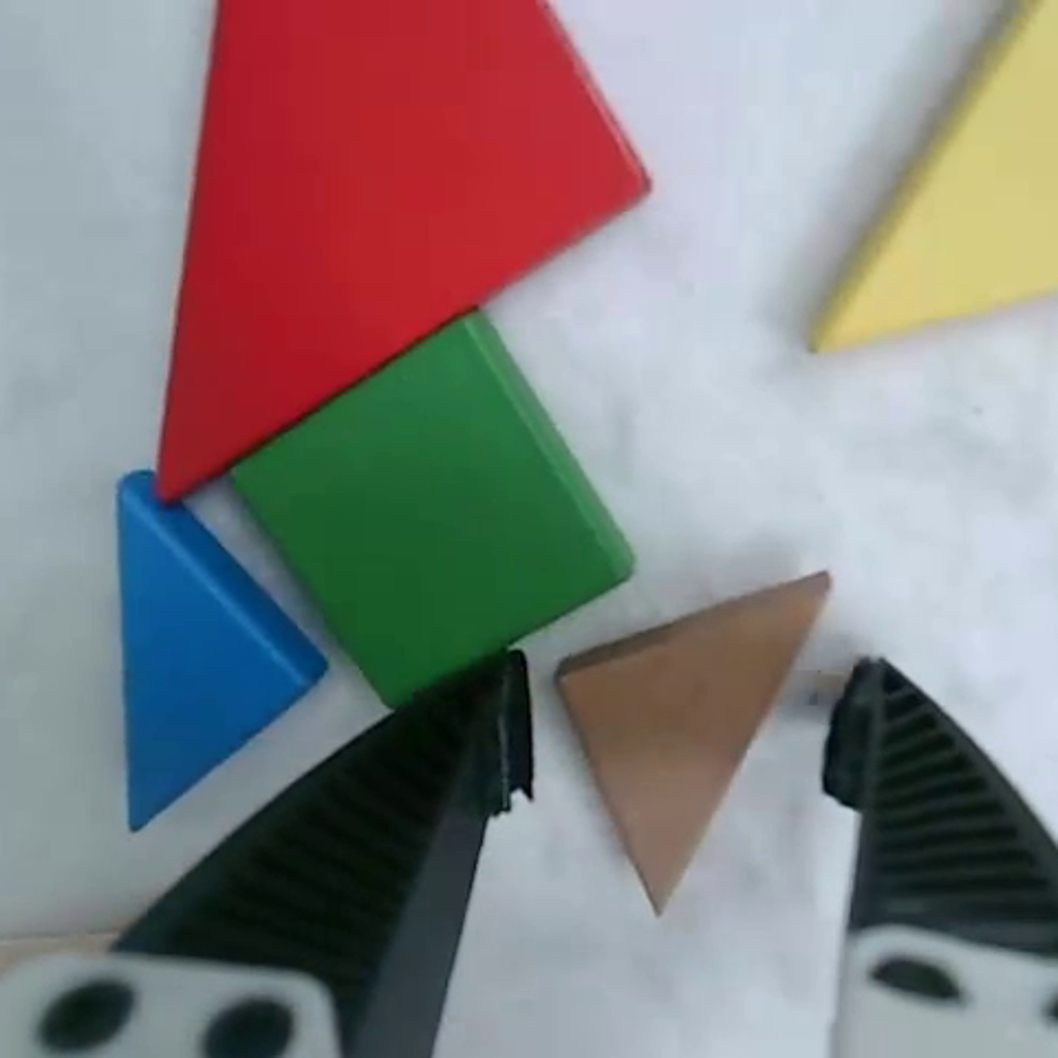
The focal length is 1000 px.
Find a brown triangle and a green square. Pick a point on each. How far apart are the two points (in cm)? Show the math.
Brown triangle: at (684, 704), depth ≈ 12.4 cm
Green square: at (430, 505), depth ≈ 12.2 cm
Difference in the image plane ≈ 4.0 cm
Depth difference = 12.4 − 12.2 = 0.2 cm
Distance = √(difference in the image plane² + depth difference²) = √(4.0² + 0.2²) = 4.0 cm
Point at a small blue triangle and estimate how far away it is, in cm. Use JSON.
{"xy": [197, 651], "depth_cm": 13.0}
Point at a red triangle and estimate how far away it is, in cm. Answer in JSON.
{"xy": [373, 199], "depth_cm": 11.4}
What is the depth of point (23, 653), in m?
0.147
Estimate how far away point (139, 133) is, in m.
0.123
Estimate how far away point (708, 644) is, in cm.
12.1
